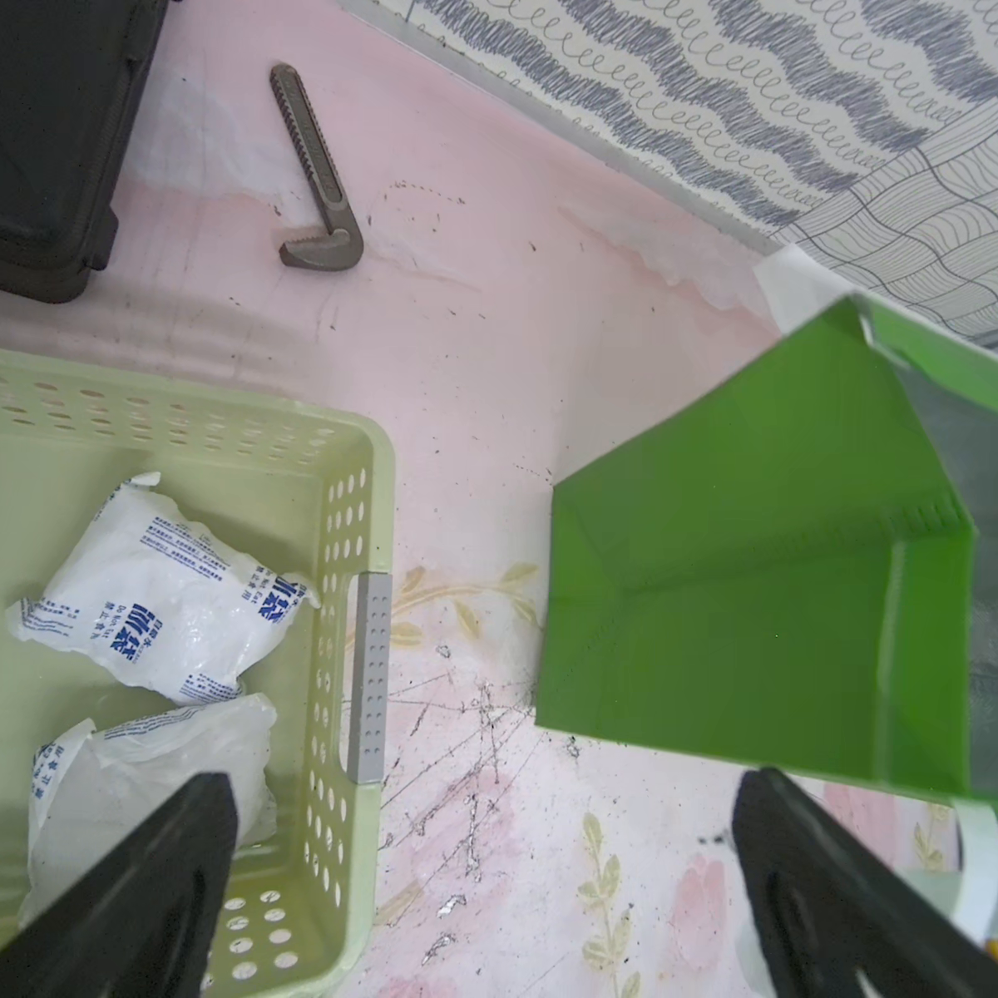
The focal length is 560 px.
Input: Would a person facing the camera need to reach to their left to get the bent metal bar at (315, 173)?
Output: no
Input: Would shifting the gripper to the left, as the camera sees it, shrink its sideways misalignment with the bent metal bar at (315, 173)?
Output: yes
